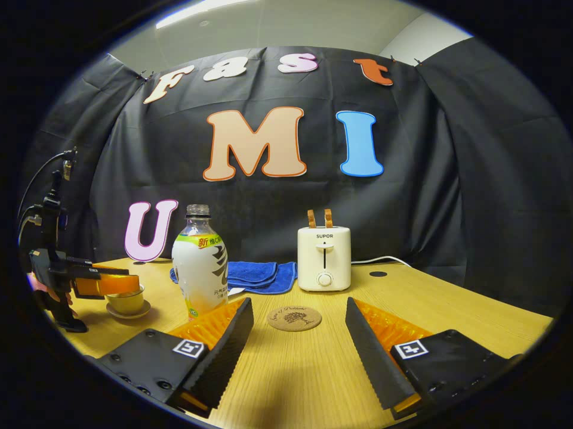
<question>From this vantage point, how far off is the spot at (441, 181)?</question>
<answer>525 mm.</answer>
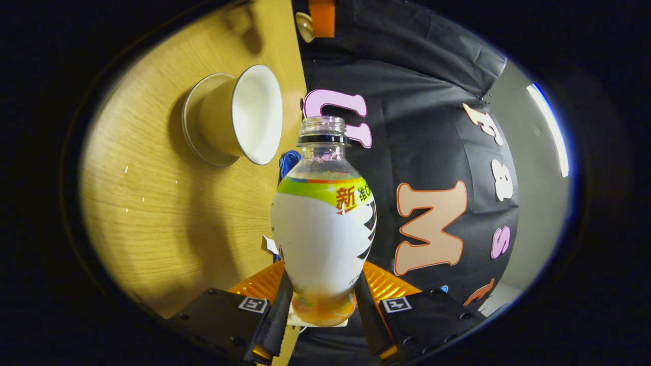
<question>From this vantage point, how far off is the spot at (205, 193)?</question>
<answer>130 mm.</answer>
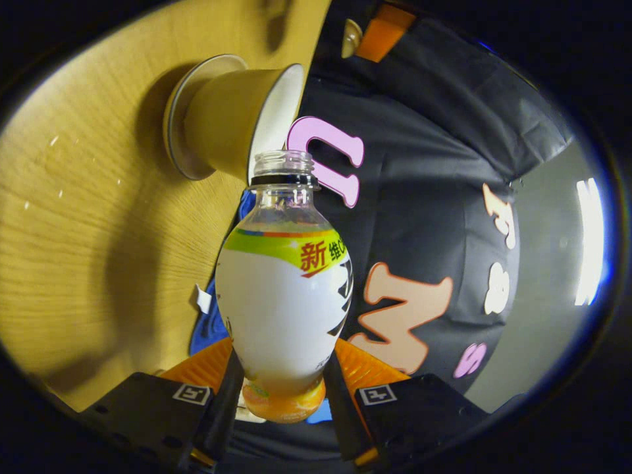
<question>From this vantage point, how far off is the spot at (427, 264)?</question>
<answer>582 mm.</answer>
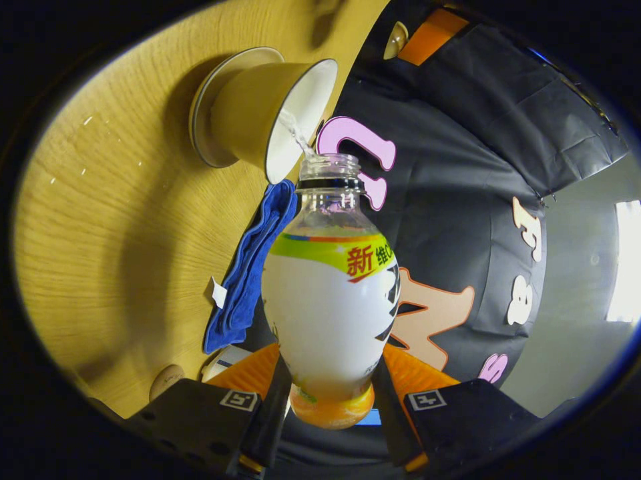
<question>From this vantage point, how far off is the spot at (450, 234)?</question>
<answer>595 mm.</answer>
